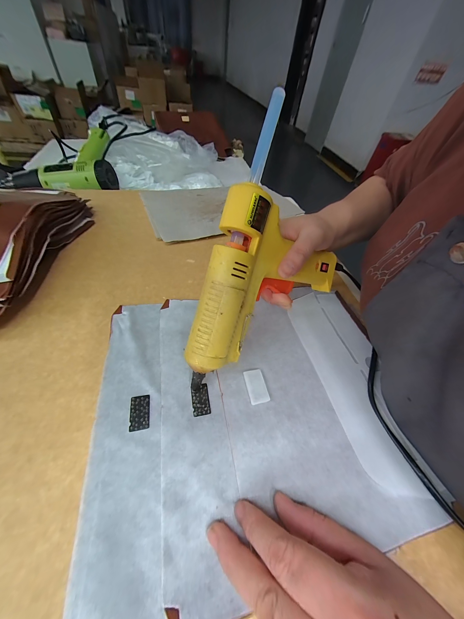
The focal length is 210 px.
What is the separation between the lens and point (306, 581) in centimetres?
10.5

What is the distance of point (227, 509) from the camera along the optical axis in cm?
15.6

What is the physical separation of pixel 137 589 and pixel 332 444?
0.538 ft

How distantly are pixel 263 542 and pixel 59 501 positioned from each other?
0.471 feet

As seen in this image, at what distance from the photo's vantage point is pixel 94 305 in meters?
0.267

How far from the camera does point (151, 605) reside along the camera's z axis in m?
0.125

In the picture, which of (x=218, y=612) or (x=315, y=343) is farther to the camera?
(x=315, y=343)

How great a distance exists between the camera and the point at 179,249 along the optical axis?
13.81 inches

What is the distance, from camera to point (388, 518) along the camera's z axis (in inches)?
6.29

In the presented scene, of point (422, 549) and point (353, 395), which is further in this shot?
point (353, 395)

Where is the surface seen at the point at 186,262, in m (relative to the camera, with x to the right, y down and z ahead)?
(-0.071, -0.072, 0.331)

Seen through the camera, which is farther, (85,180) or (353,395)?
(85,180)

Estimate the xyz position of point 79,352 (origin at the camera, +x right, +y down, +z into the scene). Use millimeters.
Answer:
(-161, 45, 226)

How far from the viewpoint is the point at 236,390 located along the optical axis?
0.211 m

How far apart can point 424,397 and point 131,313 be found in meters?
0.294

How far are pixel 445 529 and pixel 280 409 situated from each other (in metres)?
0.141

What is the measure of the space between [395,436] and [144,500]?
22.2 cm

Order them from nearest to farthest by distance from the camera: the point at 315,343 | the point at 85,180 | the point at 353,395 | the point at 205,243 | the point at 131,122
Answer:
the point at 353,395 < the point at 315,343 < the point at 205,243 < the point at 85,180 < the point at 131,122

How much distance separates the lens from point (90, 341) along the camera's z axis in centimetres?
23.4

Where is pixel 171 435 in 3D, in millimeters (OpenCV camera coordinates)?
(-52, 107, 181)

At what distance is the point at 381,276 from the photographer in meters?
0.222

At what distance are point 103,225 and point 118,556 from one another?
415mm

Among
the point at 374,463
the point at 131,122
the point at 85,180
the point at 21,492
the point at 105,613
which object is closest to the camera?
the point at 105,613
